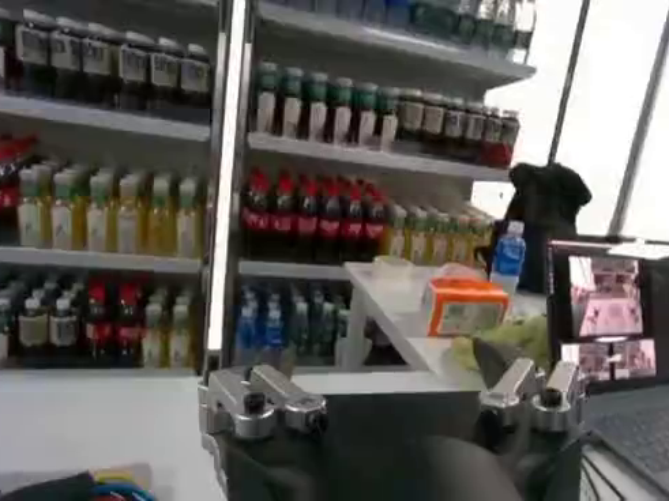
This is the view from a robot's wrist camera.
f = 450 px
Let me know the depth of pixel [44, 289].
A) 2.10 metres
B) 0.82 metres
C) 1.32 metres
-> C) 1.32 metres
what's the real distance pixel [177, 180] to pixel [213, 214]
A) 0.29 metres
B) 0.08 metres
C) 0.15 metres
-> A) 0.29 metres
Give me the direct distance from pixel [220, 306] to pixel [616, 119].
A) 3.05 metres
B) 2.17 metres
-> B) 2.17 metres
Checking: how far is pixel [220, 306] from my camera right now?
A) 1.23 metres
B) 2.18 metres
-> A) 1.23 metres
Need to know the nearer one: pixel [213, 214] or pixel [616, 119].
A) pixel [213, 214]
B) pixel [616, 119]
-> A) pixel [213, 214]
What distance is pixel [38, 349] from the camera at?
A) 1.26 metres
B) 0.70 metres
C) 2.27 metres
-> A) 1.26 metres
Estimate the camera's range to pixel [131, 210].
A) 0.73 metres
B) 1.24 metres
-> B) 1.24 metres
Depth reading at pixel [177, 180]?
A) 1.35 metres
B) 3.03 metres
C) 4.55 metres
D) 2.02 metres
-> A) 1.35 metres
